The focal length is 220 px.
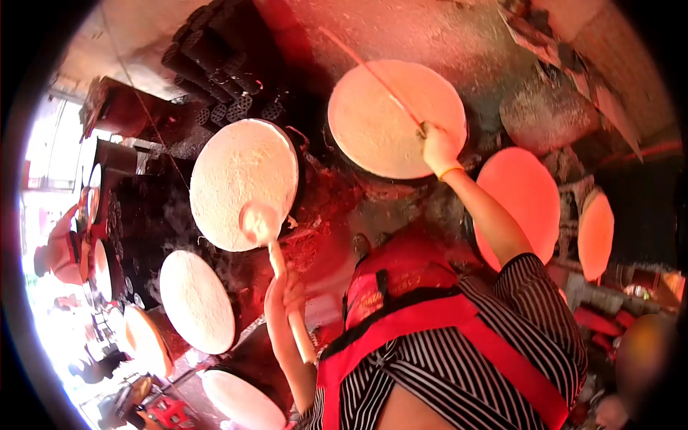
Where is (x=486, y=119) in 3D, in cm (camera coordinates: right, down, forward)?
(90.4, -71.2, 124.0)

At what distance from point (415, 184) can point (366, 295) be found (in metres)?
0.31

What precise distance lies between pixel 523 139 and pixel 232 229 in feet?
3.96

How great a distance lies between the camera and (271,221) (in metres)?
0.42

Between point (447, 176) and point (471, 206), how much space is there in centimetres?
7.9

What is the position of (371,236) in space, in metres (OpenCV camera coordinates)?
(0.090, 0.098, 1.397)

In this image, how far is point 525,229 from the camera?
0.50 metres

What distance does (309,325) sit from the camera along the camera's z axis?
136.4cm

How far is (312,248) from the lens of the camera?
4.480 ft

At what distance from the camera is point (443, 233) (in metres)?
0.79

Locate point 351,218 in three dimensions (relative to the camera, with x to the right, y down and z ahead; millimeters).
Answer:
(-40, -11, 1375)

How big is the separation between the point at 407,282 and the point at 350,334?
196mm

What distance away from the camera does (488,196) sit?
36.0cm

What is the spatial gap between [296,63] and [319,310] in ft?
5.04

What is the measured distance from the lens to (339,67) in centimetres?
107.8

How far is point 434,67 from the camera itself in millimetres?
913

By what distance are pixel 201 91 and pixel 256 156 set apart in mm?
673

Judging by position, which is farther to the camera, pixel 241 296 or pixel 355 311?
pixel 241 296

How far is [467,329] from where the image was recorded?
20.4cm

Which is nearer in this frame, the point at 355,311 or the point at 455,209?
the point at 355,311
